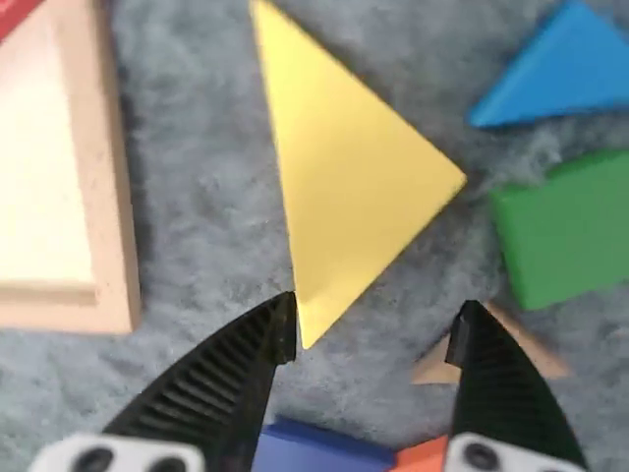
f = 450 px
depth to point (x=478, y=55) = 11.4 cm
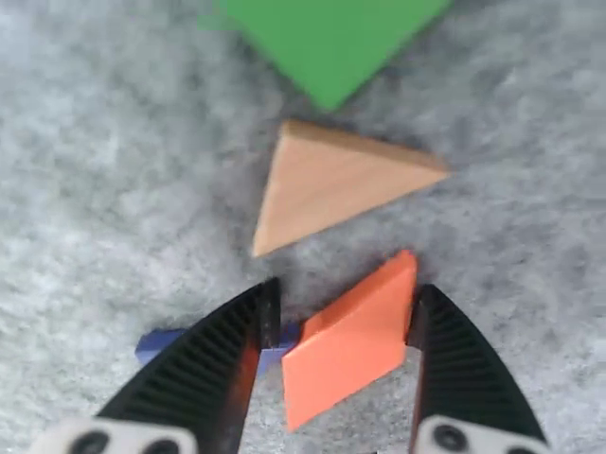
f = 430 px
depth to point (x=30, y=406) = 16.7 cm
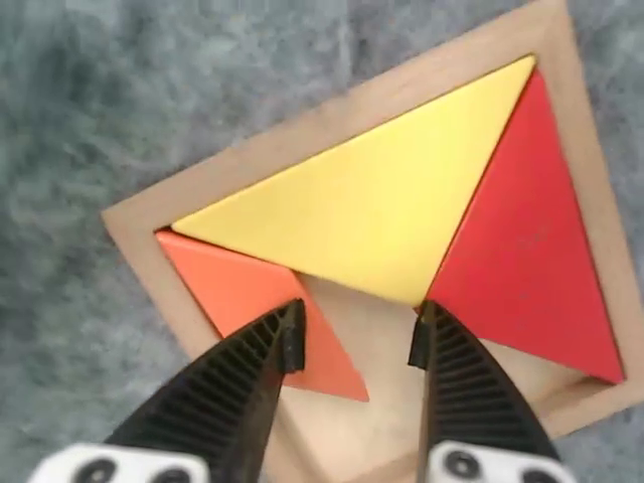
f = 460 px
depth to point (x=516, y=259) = 12.7 cm
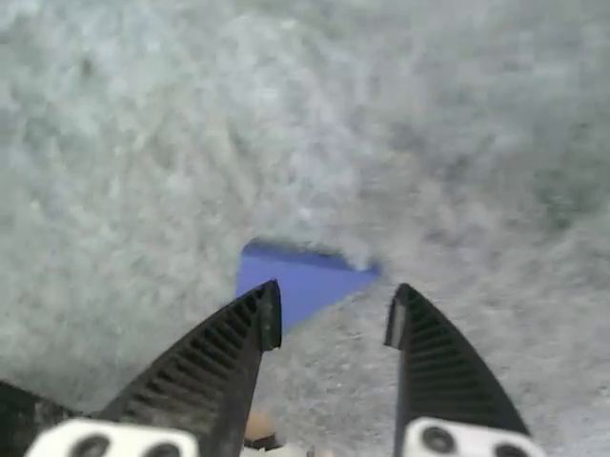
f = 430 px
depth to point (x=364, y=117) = 13.0 cm
